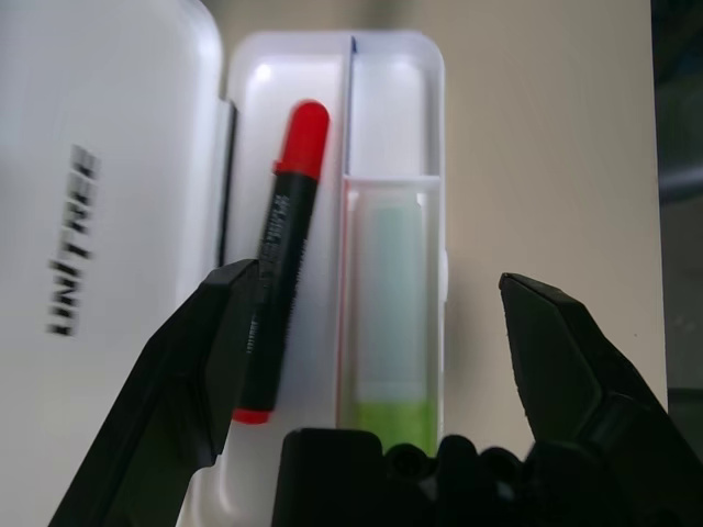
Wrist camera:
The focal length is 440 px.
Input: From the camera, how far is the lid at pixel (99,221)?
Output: That's 12.9 centimeters.
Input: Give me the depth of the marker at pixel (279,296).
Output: Its depth is about 15.7 centimeters.
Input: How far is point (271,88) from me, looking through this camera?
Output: Its depth is about 18.1 centimeters.
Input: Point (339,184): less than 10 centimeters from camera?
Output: no
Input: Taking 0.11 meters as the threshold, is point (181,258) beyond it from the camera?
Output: yes
